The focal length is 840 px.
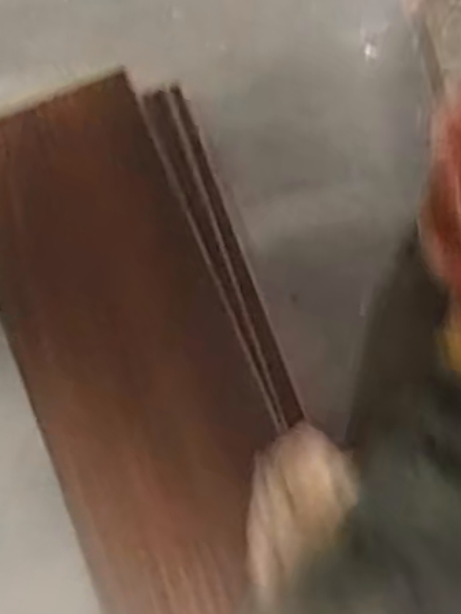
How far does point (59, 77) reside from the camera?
42.4cm

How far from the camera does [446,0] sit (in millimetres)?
1329

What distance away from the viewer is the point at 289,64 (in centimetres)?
40.8

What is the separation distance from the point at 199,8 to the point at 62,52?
7.2 centimetres

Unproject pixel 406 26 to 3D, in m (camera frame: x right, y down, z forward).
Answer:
(0.087, -0.139, 0.404)

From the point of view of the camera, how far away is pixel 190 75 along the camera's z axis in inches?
16.29

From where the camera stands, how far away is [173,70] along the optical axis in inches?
16.37

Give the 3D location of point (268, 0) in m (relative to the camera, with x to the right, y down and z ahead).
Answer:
(0.020, -0.155, 0.420)

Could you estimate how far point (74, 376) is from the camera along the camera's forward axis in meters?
0.32

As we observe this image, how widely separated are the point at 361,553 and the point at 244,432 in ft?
0.21

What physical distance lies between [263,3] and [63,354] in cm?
20.9

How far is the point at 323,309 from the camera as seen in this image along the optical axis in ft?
1.24

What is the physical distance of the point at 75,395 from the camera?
324 millimetres

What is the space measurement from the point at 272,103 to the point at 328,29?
0.162 ft

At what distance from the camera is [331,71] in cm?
40.4

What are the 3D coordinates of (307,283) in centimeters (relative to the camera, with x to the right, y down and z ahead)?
(3.5, -1.1, 38.3)
